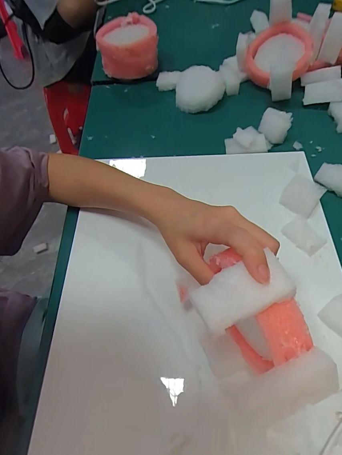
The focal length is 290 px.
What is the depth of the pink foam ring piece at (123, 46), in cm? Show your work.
Endpoints: (130, 12), (130, 80)
True size: about 11.9 cm
Size in pixels = 80 - 12 = 68 px
Depth = focal length * true size / size in pixels = 290 * 11.9 / 68 = 50.8 cm
